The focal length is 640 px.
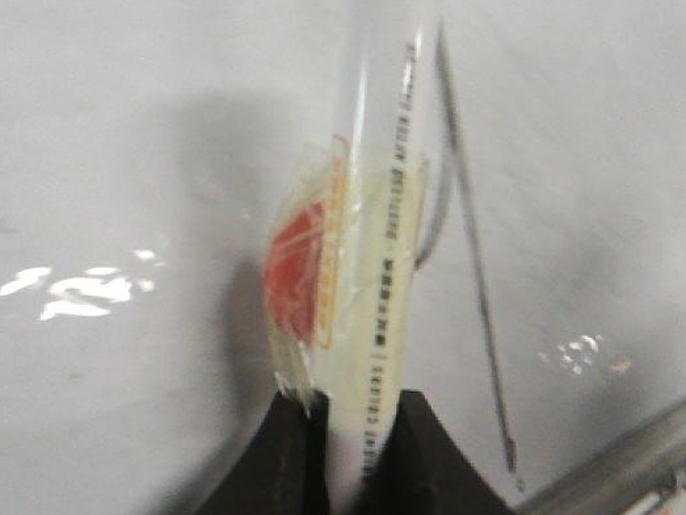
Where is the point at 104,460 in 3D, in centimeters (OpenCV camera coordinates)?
(-4.5, 3.9, 12.5)

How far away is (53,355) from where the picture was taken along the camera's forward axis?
0.119m

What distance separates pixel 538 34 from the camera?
20.7 cm

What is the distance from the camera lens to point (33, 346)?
0.384ft

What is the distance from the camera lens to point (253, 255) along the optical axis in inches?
5.68

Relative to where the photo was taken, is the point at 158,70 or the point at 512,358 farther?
the point at 512,358

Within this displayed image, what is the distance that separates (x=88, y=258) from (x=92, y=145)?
0.021 m

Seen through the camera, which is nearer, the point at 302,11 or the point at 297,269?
the point at 297,269

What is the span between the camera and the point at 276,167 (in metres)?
0.148

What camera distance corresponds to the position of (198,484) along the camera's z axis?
5.35 inches

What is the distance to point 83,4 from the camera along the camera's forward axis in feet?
0.407

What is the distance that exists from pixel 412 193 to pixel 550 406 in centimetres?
13.9

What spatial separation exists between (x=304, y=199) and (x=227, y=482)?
5.6 centimetres

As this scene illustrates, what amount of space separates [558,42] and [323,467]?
0.565ft

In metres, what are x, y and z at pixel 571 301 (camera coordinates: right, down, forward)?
(0.076, 0.015, 0.215)

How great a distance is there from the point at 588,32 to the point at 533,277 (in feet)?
0.296

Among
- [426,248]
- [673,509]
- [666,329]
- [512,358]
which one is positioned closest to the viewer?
[426,248]

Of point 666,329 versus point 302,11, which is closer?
point 302,11

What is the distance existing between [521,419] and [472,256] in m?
0.054

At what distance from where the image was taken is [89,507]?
12.4 centimetres

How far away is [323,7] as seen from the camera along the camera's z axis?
15.8 centimetres

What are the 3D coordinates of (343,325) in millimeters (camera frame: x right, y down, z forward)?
(0, 10, 94)

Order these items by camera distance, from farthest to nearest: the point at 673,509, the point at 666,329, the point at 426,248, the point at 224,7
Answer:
the point at 673,509 > the point at 666,329 > the point at 426,248 > the point at 224,7
